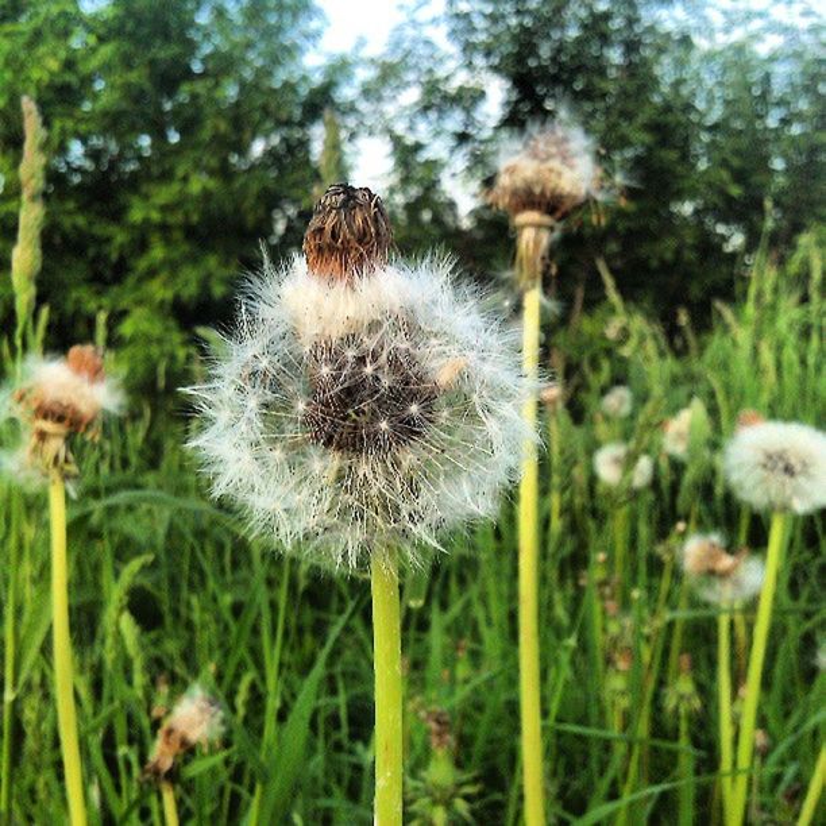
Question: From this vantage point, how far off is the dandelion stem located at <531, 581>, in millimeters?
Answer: 291 mm, roughly.

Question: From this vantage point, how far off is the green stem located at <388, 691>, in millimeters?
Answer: 204 mm, roughly.

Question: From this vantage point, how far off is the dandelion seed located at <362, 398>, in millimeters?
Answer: 220 mm, roughly.

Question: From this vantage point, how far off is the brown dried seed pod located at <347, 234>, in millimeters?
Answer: 210 mm, roughly.

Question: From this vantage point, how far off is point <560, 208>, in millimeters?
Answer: 337 mm, roughly.

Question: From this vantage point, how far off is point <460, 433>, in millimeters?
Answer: 233 mm, roughly.

